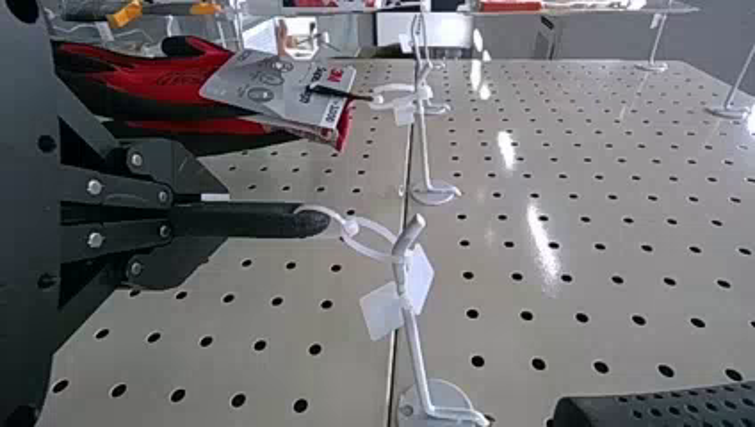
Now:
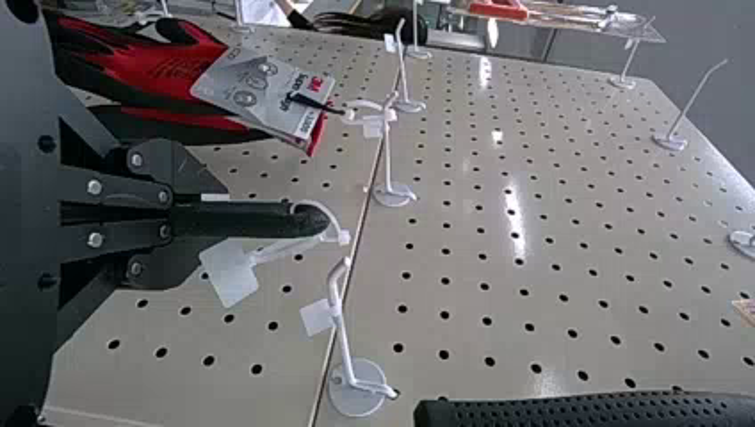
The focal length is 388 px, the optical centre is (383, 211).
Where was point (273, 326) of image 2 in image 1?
[315, 350]
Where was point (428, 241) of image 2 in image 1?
[485, 235]
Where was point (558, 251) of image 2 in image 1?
[643, 231]
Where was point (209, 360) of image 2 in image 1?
[237, 399]
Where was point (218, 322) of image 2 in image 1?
[246, 351]
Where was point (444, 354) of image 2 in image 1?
[539, 364]
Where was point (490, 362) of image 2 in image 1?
[602, 367]
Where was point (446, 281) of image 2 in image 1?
[518, 277]
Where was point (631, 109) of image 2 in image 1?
[671, 87]
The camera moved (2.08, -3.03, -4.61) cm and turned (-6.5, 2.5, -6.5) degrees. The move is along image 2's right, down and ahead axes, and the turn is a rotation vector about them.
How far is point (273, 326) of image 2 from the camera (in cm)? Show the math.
Same point in image 1: (315, 350)
Lens distortion: small
Without the rotation = (315, 350) rotated by (6.5, -2.5, 6.5) degrees = (287, 294)
Parallax in y = 294 − 326 = -32 px
Pixels from centre = 294 − 211 = 83 px
Depth = (focal length × move down − pixels from centre × move ahead) / parallax = (388 × (-3.03) − 83 × (-4.61)) / (-32) = (-1175.64 − (-382.63)) / (-32) = -793.01 / (-32) = 24.8 cm
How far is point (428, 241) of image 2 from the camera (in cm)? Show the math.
Same point in image 1: (485, 235)
Lens distortion: small
Without the rotation = (485, 235) rotated by (6.5, -2.5, 6.5) degrees = (466, 201)
Parallax in y = 201 − 241 = -40 px
Pixels from centre = 201 − 211 = -10 px
Depth = (focal length × move down − pixels from centre × move ahead) / parallax = (388 × (-3.03) − (-10) × (-4.61)) / (-40) = (-1175.64 − 46.1) / (-40) = -1221.74 / (-40) = 30.5 cm
